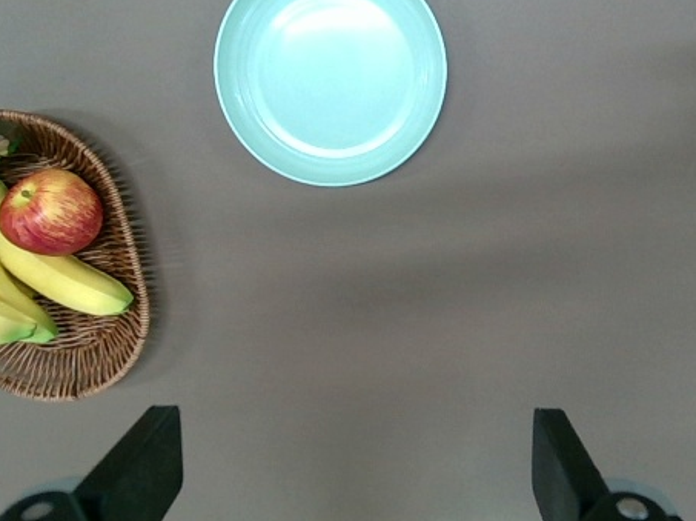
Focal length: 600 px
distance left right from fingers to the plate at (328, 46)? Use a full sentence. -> The sideways correction needed to align the end effector with the plate at (328, 46) is 5.0 cm left.
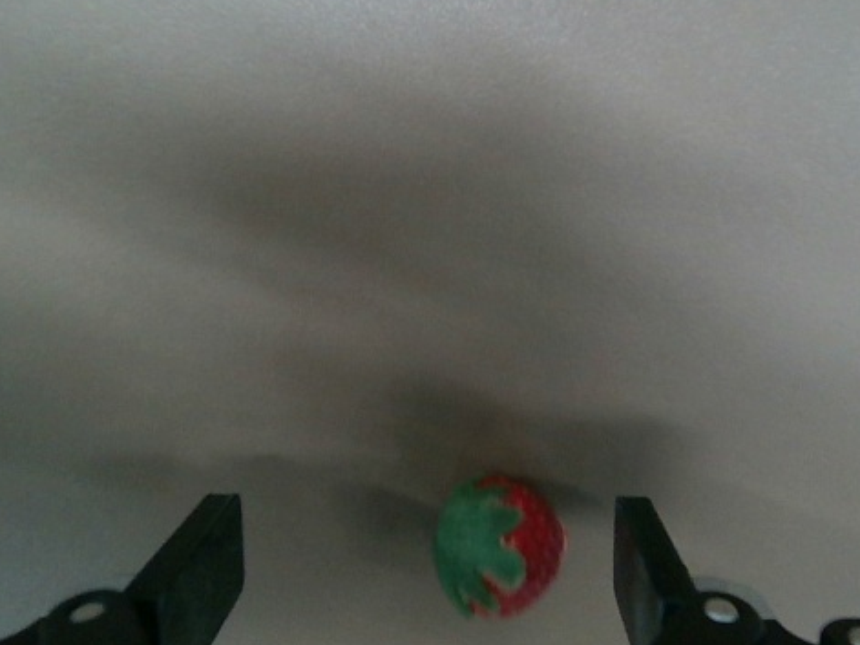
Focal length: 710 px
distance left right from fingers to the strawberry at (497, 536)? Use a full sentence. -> The sideways correction needed to align the end effector with the strawberry at (497, 536) is 1.6 cm right.
